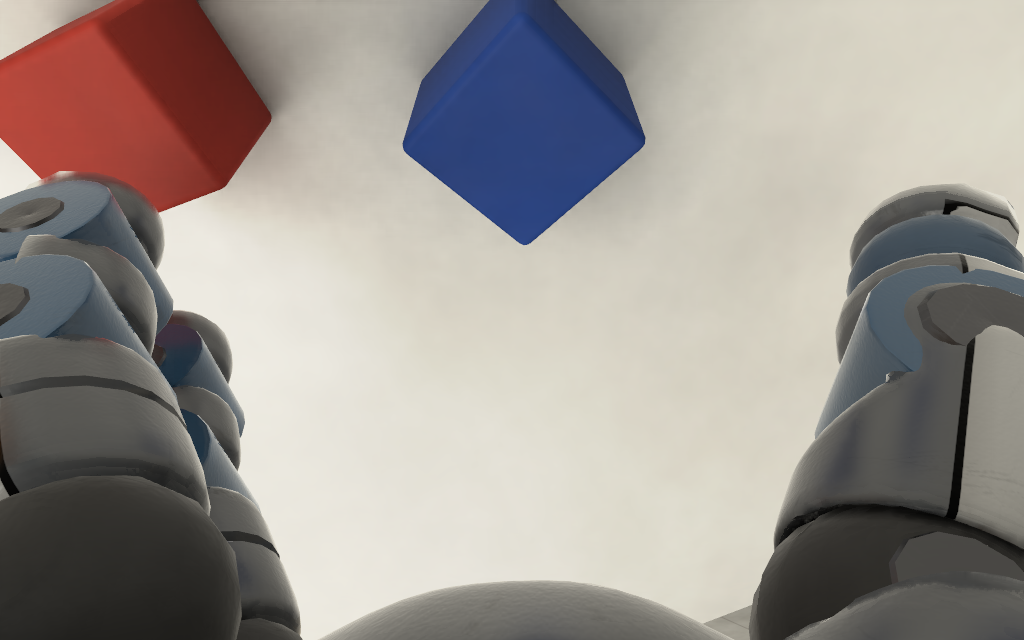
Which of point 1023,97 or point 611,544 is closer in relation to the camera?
point 1023,97

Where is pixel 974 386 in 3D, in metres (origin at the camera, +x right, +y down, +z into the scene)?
(0.049, 0.007, 0.065)

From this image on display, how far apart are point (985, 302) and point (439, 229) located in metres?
0.132

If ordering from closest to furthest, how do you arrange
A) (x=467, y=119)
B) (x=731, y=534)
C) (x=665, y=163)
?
(x=467, y=119)
(x=665, y=163)
(x=731, y=534)

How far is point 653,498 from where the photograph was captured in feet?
0.896

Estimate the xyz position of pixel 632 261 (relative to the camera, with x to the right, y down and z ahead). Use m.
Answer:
(0.037, -0.018, 0.185)

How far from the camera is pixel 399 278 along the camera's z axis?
0.621ft

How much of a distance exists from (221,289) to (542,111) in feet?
0.419

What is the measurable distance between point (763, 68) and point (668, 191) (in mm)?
38

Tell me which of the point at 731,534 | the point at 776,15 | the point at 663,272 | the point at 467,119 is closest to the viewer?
the point at 467,119

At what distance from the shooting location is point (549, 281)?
0.190m

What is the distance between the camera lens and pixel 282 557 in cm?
31.1

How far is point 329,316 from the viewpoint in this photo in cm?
20.0

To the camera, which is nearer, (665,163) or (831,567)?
(831,567)

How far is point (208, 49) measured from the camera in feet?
0.441

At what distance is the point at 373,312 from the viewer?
0.652 feet

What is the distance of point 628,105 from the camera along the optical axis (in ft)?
0.417

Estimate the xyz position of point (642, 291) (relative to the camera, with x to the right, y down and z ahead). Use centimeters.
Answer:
(4.1, -0.9, 19.3)

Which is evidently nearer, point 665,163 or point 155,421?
point 155,421

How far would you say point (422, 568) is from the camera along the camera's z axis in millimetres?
319

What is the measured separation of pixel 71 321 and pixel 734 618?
2.562 m

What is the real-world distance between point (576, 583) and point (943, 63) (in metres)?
0.162

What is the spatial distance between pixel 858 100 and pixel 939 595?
14.3cm
